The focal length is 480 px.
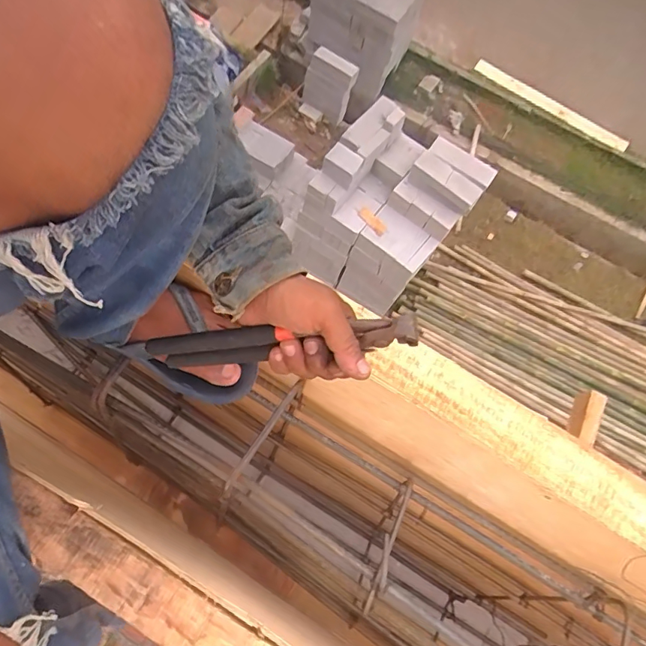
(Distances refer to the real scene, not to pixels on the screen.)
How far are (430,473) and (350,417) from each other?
0.371 feet

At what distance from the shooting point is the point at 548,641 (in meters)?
0.75

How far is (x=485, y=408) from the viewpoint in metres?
0.48

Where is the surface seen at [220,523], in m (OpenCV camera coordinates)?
(-0.196, 0.387, 0.862)

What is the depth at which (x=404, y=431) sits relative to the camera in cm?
52.0

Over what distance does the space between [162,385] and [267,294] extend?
0.58 meters

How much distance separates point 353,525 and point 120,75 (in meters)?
0.80

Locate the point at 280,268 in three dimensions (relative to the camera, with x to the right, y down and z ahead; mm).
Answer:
(-31, -37, 343)

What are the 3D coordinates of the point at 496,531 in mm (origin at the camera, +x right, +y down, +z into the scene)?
(197, 243, 555)

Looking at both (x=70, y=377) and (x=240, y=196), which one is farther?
(x=70, y=377)

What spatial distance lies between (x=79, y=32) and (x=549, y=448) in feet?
1.56

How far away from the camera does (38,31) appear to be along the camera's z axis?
0.454 feet

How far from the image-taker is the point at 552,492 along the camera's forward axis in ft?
1.50

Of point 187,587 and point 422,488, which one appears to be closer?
point 187,587

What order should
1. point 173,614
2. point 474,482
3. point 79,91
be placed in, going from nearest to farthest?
1. point 79,91
2. point 173,614
3. point 474,482

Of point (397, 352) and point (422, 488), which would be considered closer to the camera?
point (397, 352)

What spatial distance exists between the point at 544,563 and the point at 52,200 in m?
0.60

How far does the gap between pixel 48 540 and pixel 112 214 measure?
0.38m

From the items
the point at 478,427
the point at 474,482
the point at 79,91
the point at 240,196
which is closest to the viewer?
the point at 79,91

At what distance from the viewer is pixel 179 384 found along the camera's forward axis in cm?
46.7

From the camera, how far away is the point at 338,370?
14.00 inches

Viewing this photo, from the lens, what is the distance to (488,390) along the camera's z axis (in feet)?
1.59

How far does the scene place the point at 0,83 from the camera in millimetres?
136
